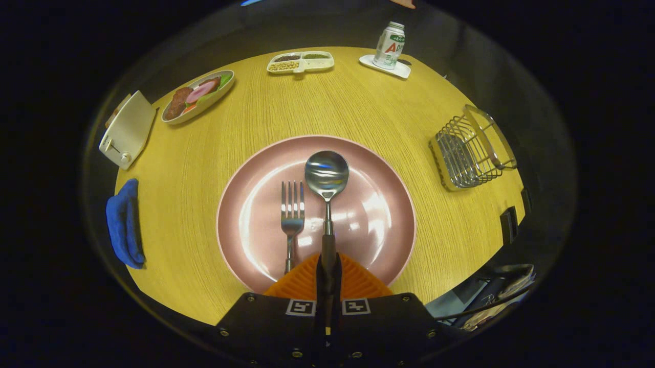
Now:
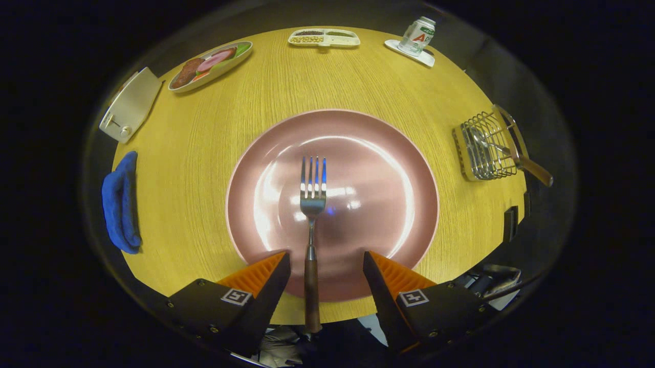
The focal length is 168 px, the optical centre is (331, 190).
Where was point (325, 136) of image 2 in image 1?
[299, 163]
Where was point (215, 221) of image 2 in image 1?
[209, 242]
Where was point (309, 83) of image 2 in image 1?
[286, 113]
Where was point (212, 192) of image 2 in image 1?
[205, 217]
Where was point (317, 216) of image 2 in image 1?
[295, 234]
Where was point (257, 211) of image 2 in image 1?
[243, 233]
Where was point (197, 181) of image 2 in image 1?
[191, 208]
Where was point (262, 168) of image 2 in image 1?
[245, 195]
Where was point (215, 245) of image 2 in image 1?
[209, 264]
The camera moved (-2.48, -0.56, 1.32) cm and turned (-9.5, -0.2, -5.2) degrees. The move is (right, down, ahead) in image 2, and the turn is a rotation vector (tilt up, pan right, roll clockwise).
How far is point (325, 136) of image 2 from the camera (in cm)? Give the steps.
Same point in image 1: (299, 163)
Lens distortion: too large to triangulate
Estimated depth ≈ 16.4 cm
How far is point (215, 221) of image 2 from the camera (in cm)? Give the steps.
Same point in image 1: (209, 242)
Lens distortion: too large to triangulate
Estimated depth ≈ 14.8 cm
